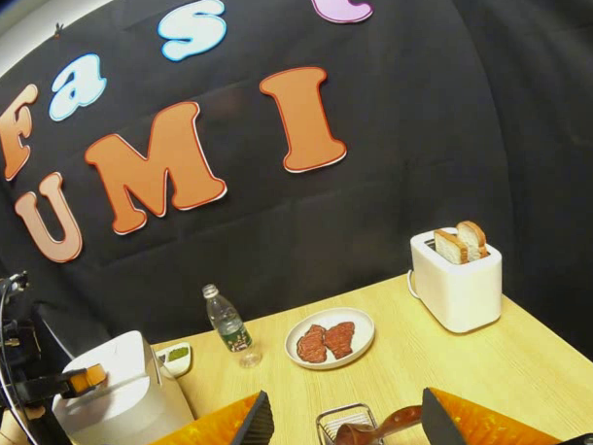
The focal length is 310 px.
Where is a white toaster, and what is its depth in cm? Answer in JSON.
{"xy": [456, 289], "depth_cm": 52.6}
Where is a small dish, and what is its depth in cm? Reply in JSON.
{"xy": [326, 318], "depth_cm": 73.9}
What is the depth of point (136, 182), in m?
0.681
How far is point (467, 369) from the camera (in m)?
0.478
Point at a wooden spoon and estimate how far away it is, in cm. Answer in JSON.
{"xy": [357, 437], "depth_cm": 31.7}
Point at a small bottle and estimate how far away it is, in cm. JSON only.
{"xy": [223, 316], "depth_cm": 60.7}
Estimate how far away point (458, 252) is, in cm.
53.2
